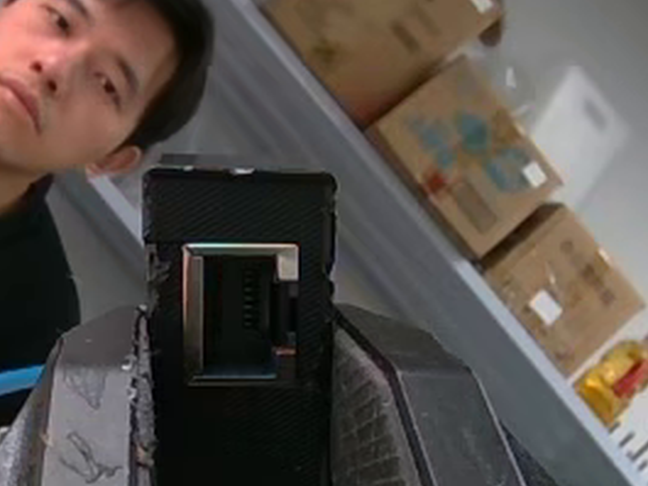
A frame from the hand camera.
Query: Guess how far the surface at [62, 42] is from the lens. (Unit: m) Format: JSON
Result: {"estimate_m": 0.787}
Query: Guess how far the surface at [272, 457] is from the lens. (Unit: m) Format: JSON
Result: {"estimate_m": 0.101}
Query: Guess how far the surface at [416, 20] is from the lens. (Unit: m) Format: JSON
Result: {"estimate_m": 1.512}
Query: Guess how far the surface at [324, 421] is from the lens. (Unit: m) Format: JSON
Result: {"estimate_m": 0.101}
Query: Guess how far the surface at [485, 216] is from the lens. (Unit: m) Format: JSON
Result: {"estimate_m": 1.453}
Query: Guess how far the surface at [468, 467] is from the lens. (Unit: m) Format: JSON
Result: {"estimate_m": 0.072}
